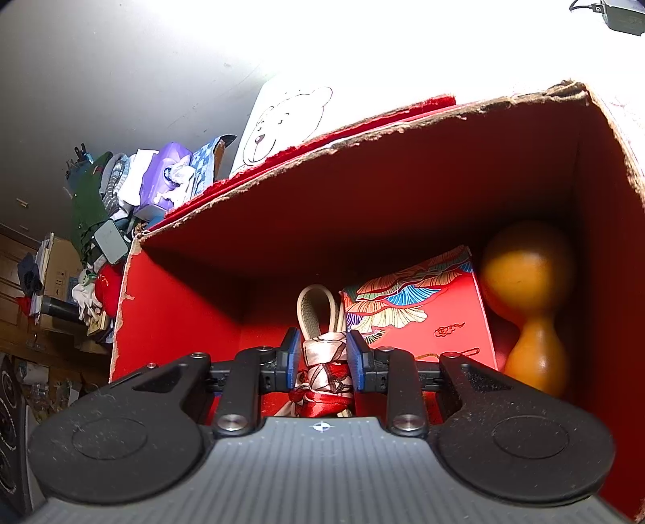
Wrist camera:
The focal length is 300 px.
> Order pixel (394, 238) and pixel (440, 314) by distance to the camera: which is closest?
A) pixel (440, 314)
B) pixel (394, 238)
A
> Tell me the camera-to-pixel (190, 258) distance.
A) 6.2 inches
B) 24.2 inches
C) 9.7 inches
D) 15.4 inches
C
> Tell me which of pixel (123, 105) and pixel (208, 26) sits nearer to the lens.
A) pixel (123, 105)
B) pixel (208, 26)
B
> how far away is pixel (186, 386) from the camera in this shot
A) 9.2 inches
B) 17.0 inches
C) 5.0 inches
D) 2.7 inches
D
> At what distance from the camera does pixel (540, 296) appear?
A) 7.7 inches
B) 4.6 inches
B
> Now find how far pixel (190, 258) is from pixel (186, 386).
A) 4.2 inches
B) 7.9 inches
B
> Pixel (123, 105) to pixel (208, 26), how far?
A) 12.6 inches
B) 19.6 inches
A
